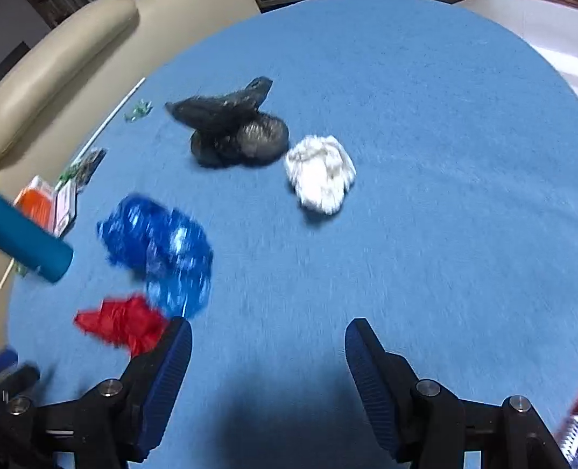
**From the point at (336,271), how far is the point at (284,239)? Give it in centimetres. Just the number.**
5.4

**Estimate the camera's range to the point at (342,462). Give it in centimetres. Just the number.**
16.1

**Checking: how far is the point at (284,239) from my camera right now? Give it in centimetres. Just the number.**
26.5

**Work out how far the point at (46,308) is from the camera's viewpoint. Give it in centimetres. Just the number.**
36.8

**Need to know the nearer one: the point at (410,396) or the point at (402,262).**
point at (410,396)

**how far away is the point at (336,271) from the camera in this shot
Give it in centimetres. Just the number.**
23.3

**At what distance from the camera does the point at (244,233) appear? Give it in centimetres. Just the number.**
28.4

